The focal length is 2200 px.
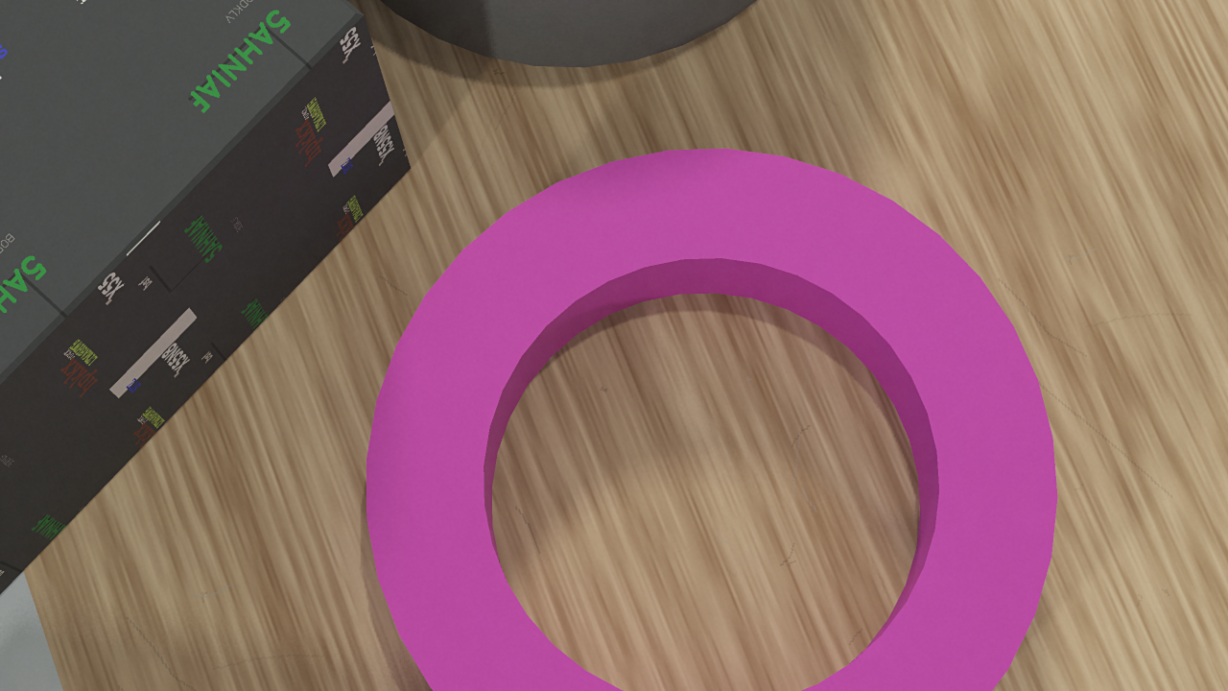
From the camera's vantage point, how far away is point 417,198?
402 mm

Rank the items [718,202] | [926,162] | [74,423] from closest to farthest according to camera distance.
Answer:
[74,423] → [718,202] → [926,162]

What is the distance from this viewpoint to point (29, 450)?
0.345 meters

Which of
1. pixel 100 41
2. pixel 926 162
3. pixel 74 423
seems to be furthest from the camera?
pixel 926 162

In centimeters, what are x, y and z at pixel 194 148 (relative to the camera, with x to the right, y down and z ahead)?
(-6.2, -2.9, 32.4)

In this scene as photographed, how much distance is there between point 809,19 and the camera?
41.0 centimetres

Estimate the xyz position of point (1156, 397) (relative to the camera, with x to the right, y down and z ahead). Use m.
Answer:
(0.097, 0.009, 0.393)

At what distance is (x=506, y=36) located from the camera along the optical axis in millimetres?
396

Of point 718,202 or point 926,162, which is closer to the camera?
point 718,202

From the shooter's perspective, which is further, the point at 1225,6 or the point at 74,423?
the point at 1225,6

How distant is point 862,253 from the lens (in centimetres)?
37.5

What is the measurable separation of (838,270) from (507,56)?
0.077 meters

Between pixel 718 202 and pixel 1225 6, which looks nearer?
pixel 718 202

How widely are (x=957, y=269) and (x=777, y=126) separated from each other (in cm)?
5.0

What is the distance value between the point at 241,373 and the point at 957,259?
12.9cm

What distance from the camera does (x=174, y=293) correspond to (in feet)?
1.142

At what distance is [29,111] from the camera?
0.325 meters

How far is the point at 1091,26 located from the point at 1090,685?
0.122m

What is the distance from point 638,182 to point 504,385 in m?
0.042

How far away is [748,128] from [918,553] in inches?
3.33

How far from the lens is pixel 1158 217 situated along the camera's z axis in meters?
0.401

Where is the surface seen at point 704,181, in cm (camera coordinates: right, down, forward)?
(1.6, -2.8, 37.8)

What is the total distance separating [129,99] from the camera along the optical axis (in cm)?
32.5
